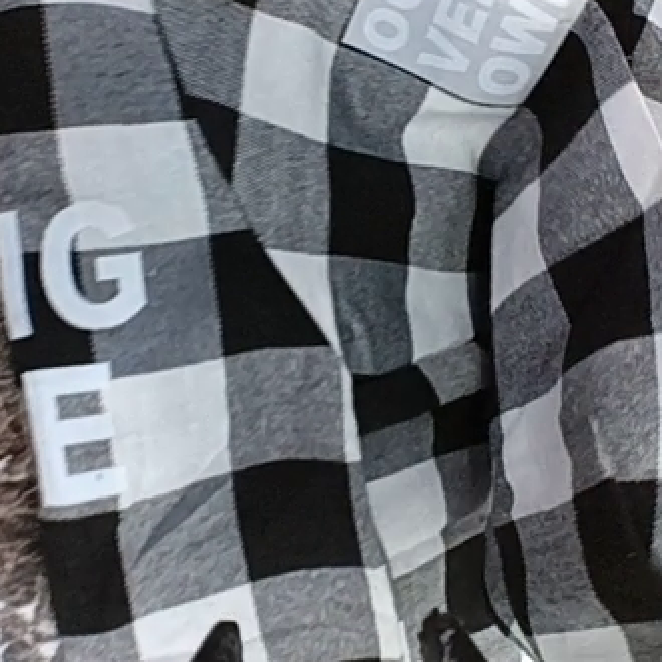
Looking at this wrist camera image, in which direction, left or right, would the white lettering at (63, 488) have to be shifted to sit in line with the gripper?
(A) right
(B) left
A
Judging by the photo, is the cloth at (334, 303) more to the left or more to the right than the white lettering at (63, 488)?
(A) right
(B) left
A
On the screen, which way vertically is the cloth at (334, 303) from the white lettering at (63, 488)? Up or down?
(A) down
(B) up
B
